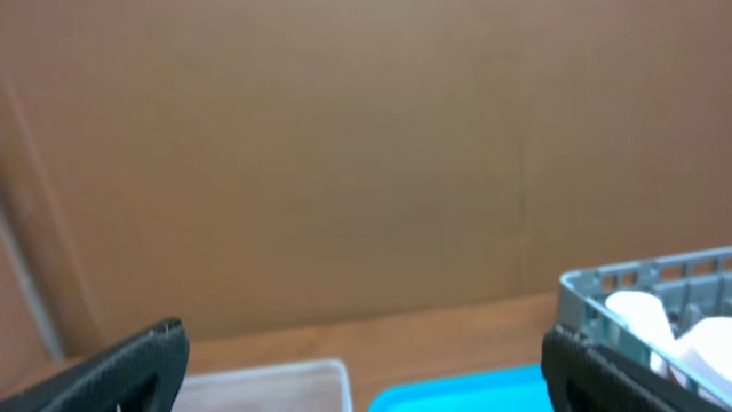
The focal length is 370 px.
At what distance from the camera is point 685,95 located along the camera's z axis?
2.059 feet

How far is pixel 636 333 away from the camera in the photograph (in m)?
0.415

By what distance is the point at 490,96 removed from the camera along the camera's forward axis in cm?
60.2

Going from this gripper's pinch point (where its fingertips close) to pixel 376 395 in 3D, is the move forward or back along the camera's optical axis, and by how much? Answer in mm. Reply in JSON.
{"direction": "forward", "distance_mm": 410}

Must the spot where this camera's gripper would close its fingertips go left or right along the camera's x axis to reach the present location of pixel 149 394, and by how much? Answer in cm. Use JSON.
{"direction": "left", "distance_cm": 4.7}

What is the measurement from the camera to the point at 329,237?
2.135 feet

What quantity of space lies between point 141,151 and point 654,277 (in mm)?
839

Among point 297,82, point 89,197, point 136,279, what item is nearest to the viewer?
point 297,82

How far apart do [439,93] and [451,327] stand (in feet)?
1.290

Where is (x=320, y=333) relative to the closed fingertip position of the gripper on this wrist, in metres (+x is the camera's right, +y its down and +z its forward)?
(-0.082, 0.191, 0.566)

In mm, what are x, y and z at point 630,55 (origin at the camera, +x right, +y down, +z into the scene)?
(431, -248, 601)

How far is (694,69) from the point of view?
2.020ft

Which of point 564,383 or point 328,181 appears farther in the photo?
point 328,181

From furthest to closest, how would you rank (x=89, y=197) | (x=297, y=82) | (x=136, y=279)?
(x=136, y=279) > (x=89, y=197) > (x=297, y=82)

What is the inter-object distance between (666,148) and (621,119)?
0.107 m

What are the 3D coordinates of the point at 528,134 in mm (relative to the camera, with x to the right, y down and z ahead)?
(273, -123, 625)

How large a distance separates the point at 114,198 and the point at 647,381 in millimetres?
729

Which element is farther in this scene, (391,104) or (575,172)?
(575,172)

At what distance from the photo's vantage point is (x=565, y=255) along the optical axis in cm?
69.6

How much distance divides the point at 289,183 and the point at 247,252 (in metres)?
0.146

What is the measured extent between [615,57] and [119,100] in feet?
2.615

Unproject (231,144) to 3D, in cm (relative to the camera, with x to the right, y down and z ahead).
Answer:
(-21.9, -10.1, 59.8)

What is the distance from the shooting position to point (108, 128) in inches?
23.10

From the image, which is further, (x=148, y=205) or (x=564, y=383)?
(x=148, y=205)

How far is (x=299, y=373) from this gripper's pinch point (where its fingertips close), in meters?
0.366

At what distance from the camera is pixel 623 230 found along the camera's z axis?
0.690 meters

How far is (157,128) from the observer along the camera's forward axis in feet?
1.932
